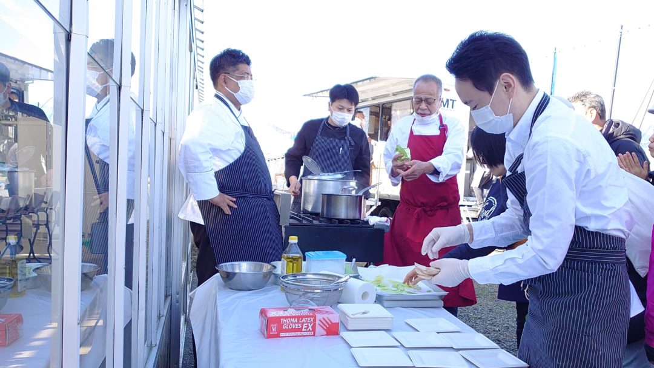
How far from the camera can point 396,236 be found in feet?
11.6

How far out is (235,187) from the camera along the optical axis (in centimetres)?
282

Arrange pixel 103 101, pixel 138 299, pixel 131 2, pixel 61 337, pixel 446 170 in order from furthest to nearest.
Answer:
1. pixel 446 170
2. pixel 138 299
3. pixel 131 2
4. pixel 103 101
5. pixel 61 337

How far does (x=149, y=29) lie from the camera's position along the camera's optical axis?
2.12 meters

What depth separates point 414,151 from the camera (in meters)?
3.67

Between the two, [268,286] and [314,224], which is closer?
[268,286]

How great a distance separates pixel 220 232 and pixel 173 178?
5.44 ft

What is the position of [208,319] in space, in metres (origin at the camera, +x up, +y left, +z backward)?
(-0.59, 0.52, -2.09)

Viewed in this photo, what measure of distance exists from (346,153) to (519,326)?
74.3 inches

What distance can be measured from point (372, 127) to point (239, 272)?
910 cm

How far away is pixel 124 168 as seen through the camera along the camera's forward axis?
1.55 metres

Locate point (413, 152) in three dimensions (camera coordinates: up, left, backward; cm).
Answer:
(24, -66, -367)

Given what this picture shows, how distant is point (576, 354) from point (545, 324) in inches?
4.5

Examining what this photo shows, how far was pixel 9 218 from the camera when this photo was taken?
2.30 ft

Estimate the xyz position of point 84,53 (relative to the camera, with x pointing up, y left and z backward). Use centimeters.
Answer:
(27, 50, -100)

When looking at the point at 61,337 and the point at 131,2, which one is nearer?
the point at 61,337

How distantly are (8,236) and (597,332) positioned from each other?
146cm

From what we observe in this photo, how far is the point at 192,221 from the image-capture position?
312cm

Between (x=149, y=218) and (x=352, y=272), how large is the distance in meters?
1.10

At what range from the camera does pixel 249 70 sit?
314cm

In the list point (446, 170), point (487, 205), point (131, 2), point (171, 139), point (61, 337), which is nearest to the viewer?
point (61, 337)

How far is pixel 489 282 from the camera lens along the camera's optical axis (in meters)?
1.48

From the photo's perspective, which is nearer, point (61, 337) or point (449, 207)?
point (61, 337)
